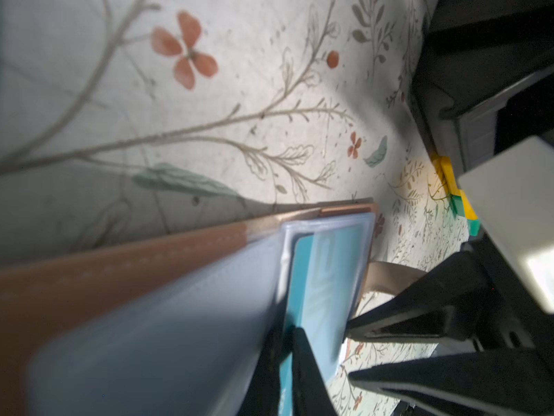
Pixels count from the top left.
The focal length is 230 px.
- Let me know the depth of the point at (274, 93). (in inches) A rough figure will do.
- 3 inches
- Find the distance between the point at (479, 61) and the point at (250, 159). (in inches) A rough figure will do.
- 5 inches
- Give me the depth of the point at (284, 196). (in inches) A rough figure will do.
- 3 inches
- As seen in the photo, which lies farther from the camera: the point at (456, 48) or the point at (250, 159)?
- The point at (456, 48)
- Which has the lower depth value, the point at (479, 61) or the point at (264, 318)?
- The point at (264, 318)
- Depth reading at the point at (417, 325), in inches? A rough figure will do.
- 5 inches
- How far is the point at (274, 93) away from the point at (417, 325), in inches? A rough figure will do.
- 5 inches
